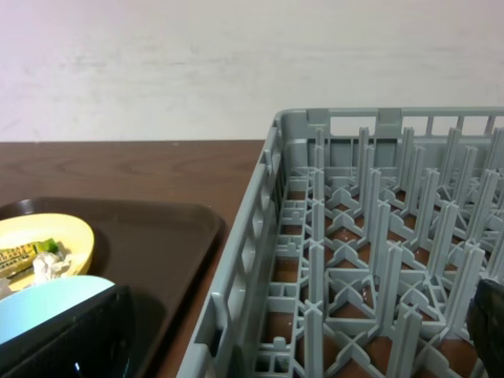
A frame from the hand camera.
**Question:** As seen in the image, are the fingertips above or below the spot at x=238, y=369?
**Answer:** Above.

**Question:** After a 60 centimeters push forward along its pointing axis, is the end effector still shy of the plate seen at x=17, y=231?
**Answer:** No.

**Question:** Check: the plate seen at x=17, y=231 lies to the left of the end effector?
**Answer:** Yes.

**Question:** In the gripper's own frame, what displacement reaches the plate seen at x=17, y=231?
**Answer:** 31.4 centimeters left, 13.0 centimeters down and 24.8 centimeters forward.

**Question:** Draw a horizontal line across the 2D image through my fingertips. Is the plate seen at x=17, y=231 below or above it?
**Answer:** Above.

